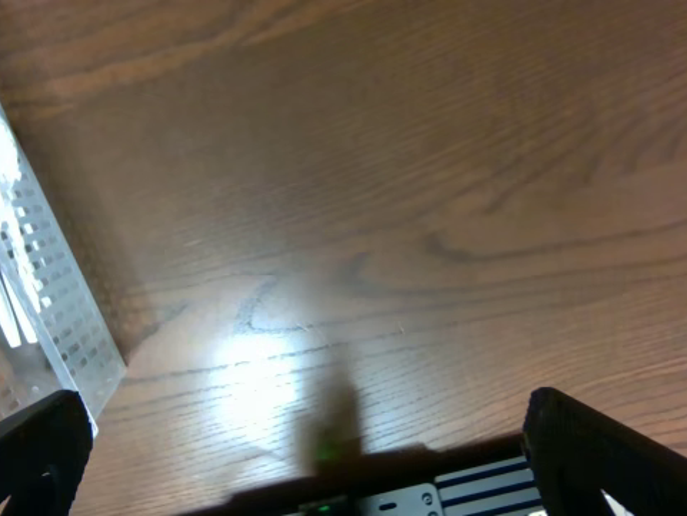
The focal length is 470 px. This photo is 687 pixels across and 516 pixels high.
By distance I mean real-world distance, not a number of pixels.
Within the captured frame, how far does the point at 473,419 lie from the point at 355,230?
0.661ft

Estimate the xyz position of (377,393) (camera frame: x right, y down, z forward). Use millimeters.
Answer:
(29, 120, 417)

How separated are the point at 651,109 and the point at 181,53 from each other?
36.0cm

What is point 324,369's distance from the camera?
1.342 feet

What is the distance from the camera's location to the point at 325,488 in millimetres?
437

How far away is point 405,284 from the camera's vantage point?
395mm

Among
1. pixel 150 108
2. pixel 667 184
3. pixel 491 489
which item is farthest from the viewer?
pixel 491 489

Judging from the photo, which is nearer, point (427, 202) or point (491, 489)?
point (427, 202)

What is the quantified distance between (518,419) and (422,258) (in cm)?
17.3

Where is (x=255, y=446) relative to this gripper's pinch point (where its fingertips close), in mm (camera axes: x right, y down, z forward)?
(-72, 140, 330)

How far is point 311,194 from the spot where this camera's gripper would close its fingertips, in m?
0.293

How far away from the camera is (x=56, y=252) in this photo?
0.351 metres

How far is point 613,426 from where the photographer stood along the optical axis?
0.080 meters

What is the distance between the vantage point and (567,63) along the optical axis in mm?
361

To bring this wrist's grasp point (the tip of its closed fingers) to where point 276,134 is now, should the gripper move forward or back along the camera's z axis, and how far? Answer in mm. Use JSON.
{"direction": "forward", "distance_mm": 267}

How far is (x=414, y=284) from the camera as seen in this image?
39.5 centimetres

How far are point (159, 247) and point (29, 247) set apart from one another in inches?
3.78

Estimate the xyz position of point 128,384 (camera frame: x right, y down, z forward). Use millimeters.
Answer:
(-196, 115, 405)

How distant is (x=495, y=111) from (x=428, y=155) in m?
0.059

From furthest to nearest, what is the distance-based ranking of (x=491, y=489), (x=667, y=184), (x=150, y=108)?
(x=491, y=489) → (x=667, y=184) → (x=150, y=108)

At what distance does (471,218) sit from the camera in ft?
1.262

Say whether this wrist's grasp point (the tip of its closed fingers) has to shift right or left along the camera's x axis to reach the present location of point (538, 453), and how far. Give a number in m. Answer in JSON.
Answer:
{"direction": "right", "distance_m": 0.050}

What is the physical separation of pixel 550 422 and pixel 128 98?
0.366 metres

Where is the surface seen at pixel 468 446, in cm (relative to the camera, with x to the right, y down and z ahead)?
(11.2, 17.0, 43.3)

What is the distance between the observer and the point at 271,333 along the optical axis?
399 mm

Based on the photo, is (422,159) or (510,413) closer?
(422,159)
